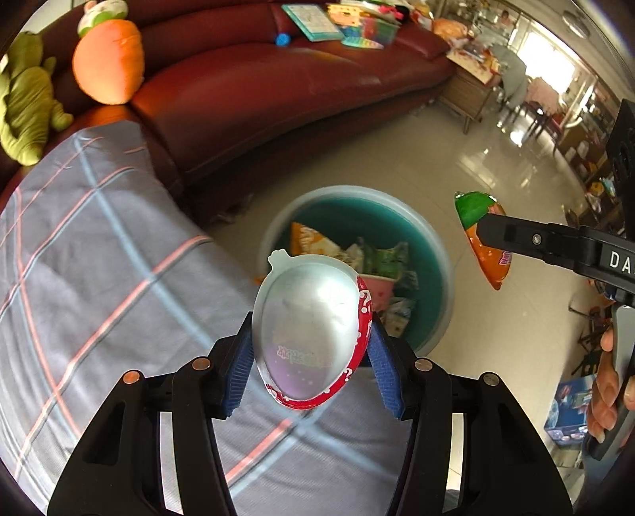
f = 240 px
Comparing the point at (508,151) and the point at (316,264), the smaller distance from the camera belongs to the point at (316,264).
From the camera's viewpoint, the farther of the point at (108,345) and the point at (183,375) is the point at (108,345).
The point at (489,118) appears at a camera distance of sixty-eight inches.
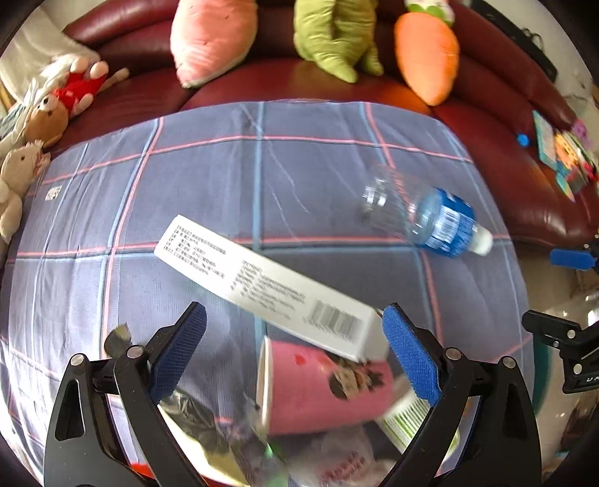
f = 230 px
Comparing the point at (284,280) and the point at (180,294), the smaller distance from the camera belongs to the point at (284,280).
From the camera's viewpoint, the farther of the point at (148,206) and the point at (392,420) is the point at (148,206).
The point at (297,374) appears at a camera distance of four inches.
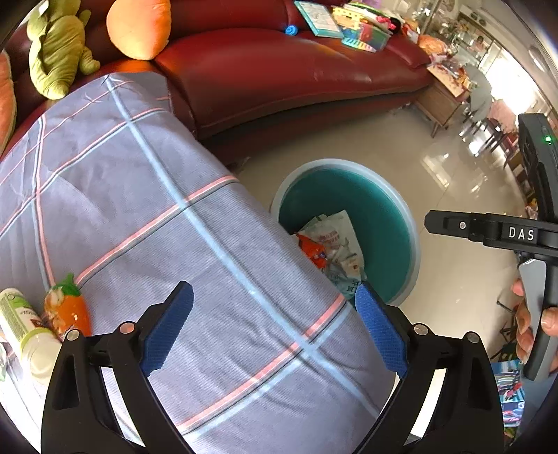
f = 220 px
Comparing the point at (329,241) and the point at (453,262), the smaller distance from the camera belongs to the point at (329,241).
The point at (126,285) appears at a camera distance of five inches.
